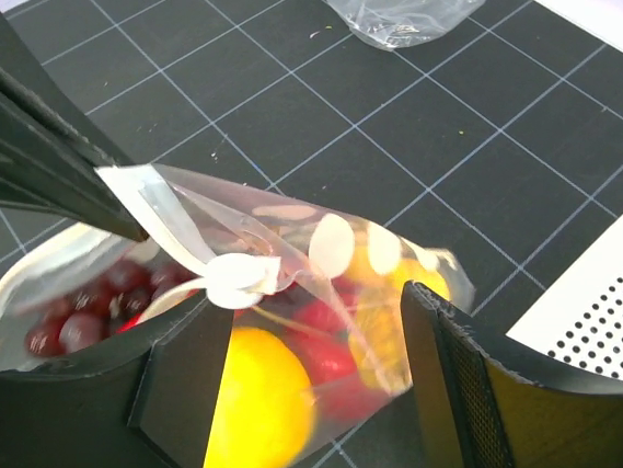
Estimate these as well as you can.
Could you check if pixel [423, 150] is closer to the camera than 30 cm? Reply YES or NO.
NO
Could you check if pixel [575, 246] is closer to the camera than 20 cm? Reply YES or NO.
NO
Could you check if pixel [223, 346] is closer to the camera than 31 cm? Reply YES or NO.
YES
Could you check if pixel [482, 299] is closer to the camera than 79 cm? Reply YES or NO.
YES
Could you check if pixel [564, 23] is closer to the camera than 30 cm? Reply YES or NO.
NO
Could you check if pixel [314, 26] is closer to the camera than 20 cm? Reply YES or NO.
NO
